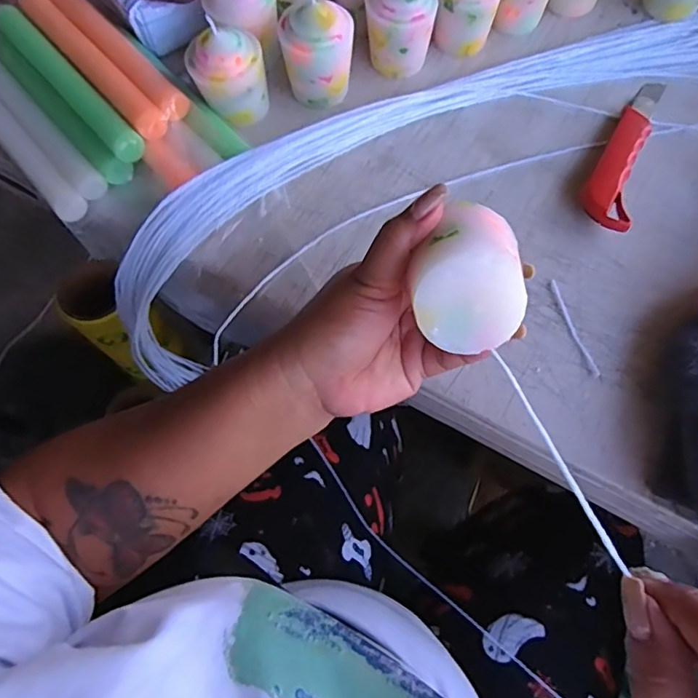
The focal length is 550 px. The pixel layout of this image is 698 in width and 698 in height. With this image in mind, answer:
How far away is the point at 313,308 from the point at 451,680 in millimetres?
276

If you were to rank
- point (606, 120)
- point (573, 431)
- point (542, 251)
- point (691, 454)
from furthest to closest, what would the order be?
point (606, 120) → point (542, 251) → point (573, 431) → point (691, 454)

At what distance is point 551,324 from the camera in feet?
1.286

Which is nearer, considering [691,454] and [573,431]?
[691,454]

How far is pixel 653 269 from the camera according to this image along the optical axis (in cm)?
40.2

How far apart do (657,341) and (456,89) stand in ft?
0.863

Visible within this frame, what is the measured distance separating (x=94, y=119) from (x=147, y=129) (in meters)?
0.041

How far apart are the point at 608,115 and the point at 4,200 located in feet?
4.603

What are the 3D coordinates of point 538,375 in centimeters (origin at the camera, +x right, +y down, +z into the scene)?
(13.1, 1.9, 37.7)

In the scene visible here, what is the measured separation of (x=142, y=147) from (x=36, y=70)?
113mm

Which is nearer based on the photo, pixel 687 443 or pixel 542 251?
pixel 687 443

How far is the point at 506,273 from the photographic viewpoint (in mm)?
230

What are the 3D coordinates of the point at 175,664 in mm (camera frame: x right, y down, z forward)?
(-64, 117, 207)

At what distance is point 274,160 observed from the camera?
42.1 centimetres

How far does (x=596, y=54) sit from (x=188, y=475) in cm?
48.4

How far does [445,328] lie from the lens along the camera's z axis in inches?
9.59

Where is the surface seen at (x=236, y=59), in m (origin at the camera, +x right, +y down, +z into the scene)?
(-0.082, -0.214, 0.418)

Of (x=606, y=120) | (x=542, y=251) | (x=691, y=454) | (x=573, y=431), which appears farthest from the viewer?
(x=606, y=120)

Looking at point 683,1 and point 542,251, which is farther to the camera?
point 683,1

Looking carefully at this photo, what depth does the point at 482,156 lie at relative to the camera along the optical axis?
17.89 inches

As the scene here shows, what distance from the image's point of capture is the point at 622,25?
499 millimetres

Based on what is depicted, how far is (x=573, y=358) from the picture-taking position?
381 mm

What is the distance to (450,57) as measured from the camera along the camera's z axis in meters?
0.491
